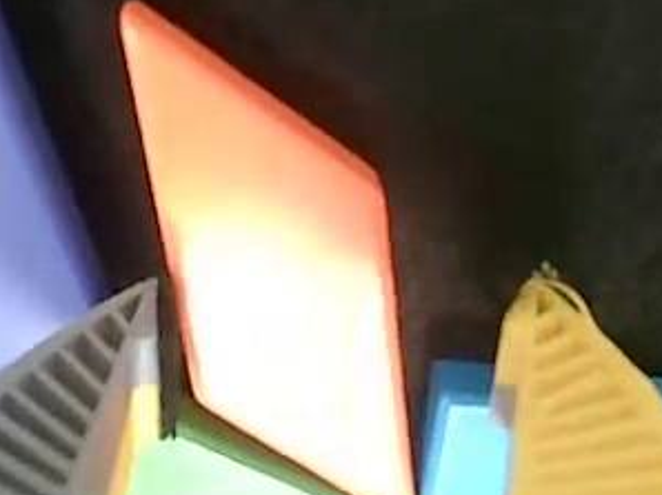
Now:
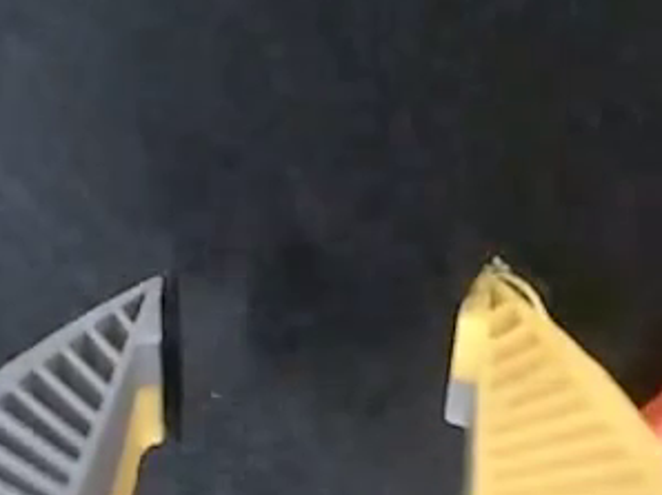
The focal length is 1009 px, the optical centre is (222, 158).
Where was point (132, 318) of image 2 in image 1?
on the gripper
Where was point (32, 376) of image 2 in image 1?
on the gripper
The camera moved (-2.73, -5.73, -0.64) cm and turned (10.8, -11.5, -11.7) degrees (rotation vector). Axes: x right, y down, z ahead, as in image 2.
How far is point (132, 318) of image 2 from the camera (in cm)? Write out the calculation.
Same point in image 1: it moves with the camera, so can't triangulate
Estimated depth ~ 11.5 cm
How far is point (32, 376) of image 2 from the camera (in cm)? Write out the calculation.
Same point in image 1: it moves with the camera, so can't triangulate
Estimated depth ~ 10.4 cm
